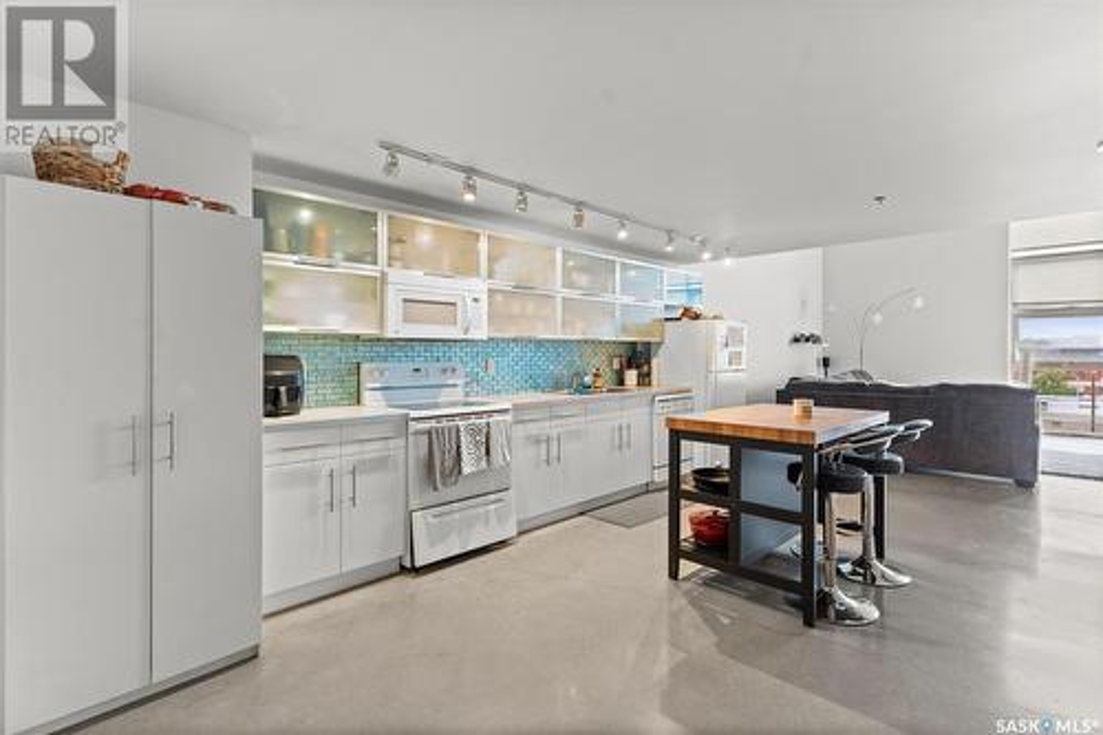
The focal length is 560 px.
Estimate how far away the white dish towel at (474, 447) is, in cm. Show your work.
Endpoints: (472, 420), (474, 473)
Physical size ≈ 34.0 cm
Apparent size = √((474 − 472)² + (473 − 420)²) = 53 px
Distance from the camera = focal length × physical size / apparent size = 560 × 34.0 / 53 = 359.2 cm
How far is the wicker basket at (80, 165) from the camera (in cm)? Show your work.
Endpoints: (30, 153), (128, 170)
Physical size ≈ 37.0 cm
Apparent size = √((128 − 30)² + (170 − 153)²) = 99 px
Distance from the camera = focal length × physical size / apparent size = 560 × 37.0 / 99 = 209.3 cm
